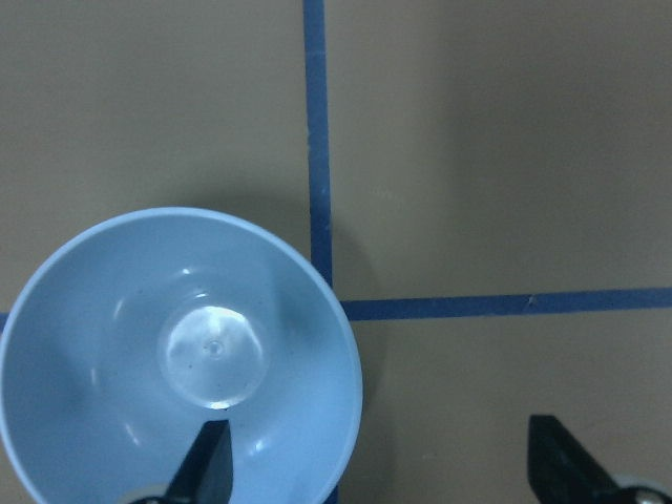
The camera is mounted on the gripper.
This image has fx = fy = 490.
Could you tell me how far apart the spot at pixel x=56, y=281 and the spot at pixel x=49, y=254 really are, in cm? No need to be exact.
Straight line: 4 cm.
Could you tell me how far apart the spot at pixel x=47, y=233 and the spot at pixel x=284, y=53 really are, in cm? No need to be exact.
Straight line: 13 cm.
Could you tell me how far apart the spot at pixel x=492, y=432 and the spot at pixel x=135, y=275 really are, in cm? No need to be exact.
Straight line: 16 cm.
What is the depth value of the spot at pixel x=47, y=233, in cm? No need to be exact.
It's 20 cm away.
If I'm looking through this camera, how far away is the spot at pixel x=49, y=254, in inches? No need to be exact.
That's 8 in.
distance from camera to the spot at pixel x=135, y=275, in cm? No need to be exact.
19 cm, roughly.
